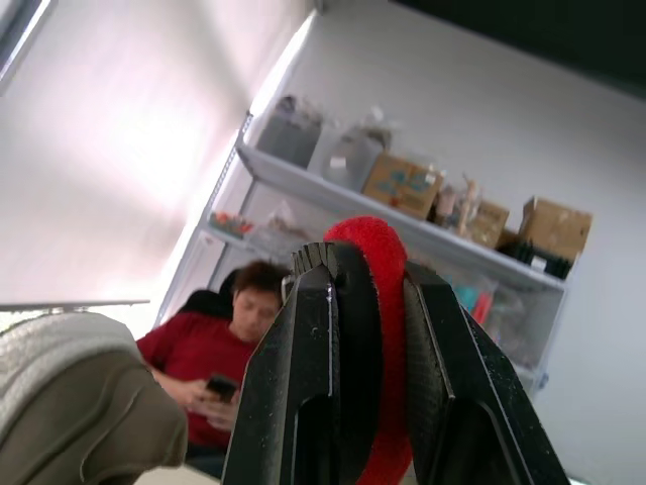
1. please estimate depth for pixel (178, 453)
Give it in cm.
Estimated at 20.8 centimeters.
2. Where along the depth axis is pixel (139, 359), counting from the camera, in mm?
Looks like 229 millimeters.
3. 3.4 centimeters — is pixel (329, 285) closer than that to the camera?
No.
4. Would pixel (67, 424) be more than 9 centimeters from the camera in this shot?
Yes.
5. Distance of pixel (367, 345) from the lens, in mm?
Maybe 73 millimeters.
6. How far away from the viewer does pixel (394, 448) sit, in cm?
About 7.5 centimeters.
